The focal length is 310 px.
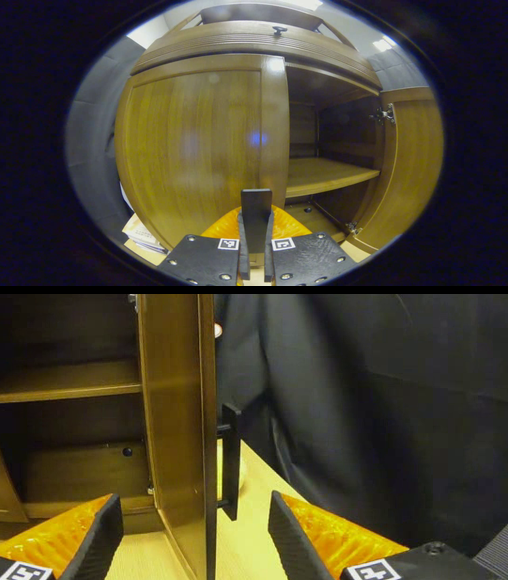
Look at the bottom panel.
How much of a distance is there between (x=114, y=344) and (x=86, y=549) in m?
0.706

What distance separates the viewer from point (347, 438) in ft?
3.244

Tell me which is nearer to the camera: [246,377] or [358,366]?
[358,366]

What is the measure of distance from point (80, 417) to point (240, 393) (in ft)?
2.215

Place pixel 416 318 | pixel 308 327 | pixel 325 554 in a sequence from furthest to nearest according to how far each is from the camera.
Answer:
1. pixel 308 327
2. pixel 416 318
3. pixel 325 554

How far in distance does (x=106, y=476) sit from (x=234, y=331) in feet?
2.678

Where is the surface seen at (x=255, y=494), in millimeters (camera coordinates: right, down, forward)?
(9, 159, 730)

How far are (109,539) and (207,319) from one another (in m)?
0.143

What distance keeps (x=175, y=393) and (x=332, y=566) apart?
19.1 cm

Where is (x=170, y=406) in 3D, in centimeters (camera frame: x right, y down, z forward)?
(-7.6, -3.1, 26.6)

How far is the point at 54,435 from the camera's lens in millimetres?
732

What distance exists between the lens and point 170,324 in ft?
0.703

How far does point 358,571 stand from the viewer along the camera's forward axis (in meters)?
0.084

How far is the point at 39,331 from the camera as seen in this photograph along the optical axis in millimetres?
551

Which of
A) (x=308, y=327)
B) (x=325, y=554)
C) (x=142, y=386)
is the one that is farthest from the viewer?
(x=308, y=327)

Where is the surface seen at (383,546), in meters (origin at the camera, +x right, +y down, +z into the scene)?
(0.052, 0.051, 0.105)

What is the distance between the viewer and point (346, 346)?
88.3 centimetres

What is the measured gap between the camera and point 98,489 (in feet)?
1.965

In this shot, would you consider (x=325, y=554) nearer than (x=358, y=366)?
Yes

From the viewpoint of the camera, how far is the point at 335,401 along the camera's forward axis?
994mm

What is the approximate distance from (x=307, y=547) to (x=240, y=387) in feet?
3.796

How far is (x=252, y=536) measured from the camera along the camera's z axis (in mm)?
587

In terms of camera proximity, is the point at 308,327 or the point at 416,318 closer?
the point at 416,318
